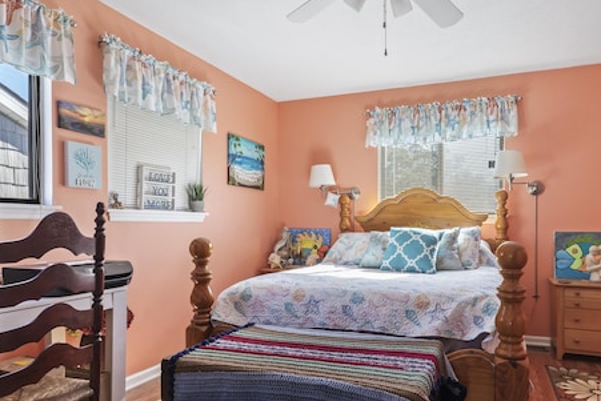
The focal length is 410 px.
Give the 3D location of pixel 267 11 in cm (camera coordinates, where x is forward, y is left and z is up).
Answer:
(286, 20, 124)

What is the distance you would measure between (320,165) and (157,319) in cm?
215

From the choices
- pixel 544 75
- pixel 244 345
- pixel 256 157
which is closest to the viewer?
pixel 244 345

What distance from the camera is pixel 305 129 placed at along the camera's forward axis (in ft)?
15.4

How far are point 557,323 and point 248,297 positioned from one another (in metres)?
2.57

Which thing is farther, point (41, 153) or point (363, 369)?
point (41, 153)

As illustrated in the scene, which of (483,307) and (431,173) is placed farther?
(431,173)

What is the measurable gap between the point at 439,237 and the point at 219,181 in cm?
202

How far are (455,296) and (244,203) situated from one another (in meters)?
2.63

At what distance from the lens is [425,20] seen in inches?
113

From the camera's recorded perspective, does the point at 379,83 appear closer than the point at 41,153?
No

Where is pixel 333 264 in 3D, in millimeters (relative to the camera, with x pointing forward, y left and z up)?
(3499, -298, -560)

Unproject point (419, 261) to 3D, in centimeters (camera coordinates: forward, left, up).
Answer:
(300, -91, -47)

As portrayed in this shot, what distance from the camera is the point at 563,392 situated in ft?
8.08

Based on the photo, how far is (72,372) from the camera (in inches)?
85.0

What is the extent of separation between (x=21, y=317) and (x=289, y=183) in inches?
124

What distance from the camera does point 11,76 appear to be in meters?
2.44

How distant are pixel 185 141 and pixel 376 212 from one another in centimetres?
188

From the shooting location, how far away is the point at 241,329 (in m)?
2.14

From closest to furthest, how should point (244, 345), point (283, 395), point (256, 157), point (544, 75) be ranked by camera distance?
point (283, 395), point (244, 345), point (544, 75), point (256, 157)

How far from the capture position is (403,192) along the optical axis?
4002mm

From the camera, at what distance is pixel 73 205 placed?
8.57 feet

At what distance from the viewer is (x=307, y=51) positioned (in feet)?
11.3
